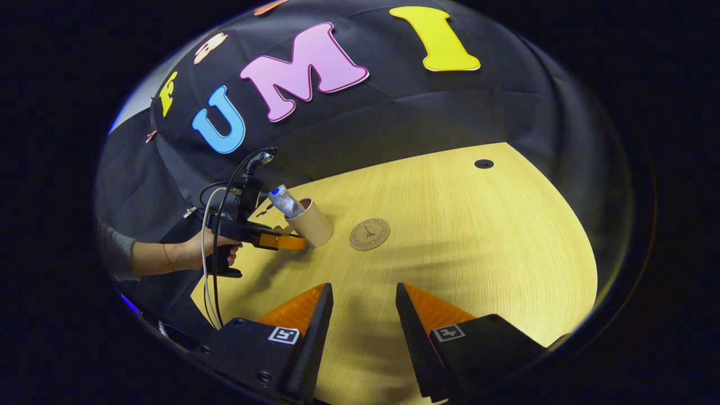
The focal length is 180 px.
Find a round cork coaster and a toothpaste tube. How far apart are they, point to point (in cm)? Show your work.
Round cork coaster: pixel (368, 235), depth ≈ 35.4 cm
Toothpaste tube: pixel (281, 197), depth ≈ 34.0 cm
Offset across the image ≈ 19.4 cm
Depth offset = 35.4 - 34.0 = 1.4 cm
Straight-line distance = √(offset across the image² + depth offset²) = √(19.4² + 1.4²) = 19.5 cm
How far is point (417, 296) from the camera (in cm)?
11.9
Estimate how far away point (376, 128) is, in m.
0.50
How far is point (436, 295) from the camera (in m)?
0.20
